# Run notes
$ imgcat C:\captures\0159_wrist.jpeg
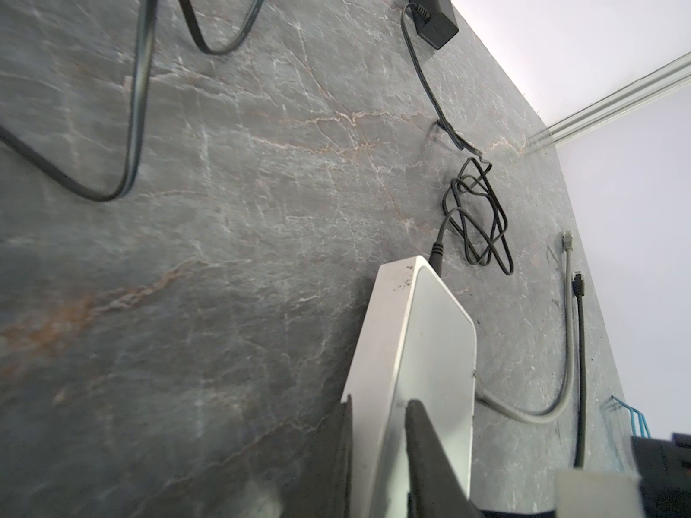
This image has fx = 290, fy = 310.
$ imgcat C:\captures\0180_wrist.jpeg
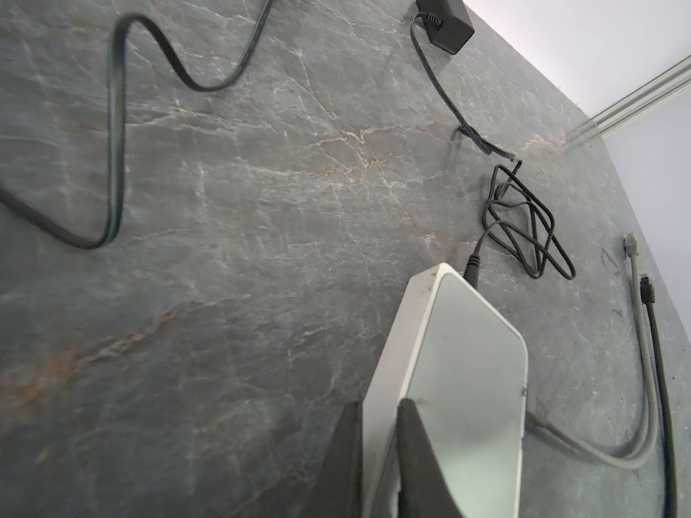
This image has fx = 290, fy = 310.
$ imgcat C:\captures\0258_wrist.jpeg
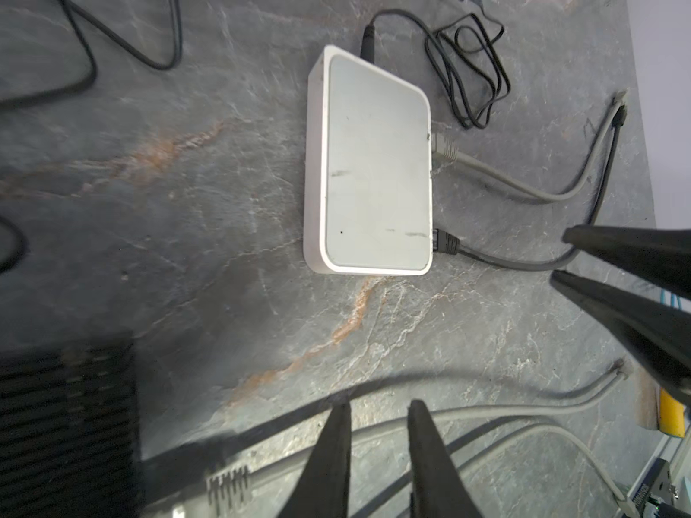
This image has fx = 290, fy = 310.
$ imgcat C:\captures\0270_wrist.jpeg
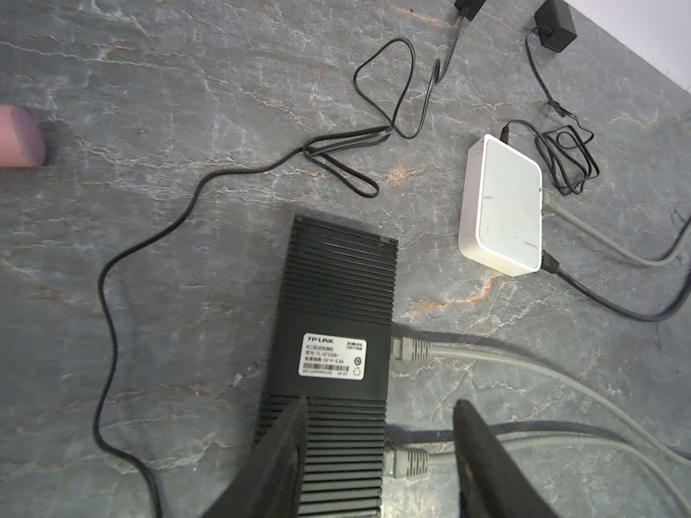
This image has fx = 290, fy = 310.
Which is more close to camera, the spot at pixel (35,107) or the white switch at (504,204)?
spot at pixel (35,107)
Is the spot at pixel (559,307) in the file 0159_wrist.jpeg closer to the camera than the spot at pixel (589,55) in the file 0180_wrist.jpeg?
yep
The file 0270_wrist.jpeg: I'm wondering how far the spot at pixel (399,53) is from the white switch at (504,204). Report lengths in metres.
0.161
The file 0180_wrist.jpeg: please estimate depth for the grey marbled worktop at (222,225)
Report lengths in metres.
0.113
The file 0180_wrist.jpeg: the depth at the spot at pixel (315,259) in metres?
0.127
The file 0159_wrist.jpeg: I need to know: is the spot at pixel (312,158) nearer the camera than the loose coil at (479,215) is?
yep
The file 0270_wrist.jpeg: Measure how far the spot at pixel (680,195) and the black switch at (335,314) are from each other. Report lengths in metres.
0.566
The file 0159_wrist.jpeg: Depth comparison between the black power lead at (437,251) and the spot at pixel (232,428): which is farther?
black power lead at (437,251)
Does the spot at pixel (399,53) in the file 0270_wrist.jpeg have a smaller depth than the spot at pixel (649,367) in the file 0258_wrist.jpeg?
nope
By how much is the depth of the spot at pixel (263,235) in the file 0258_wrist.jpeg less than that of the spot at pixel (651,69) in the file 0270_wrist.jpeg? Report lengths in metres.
0.310
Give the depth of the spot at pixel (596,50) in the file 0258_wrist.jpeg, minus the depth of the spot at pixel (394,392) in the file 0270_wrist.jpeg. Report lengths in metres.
0.174
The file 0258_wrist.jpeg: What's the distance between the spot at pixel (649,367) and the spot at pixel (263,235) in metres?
0.185
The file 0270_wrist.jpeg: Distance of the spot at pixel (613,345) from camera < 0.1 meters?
nope
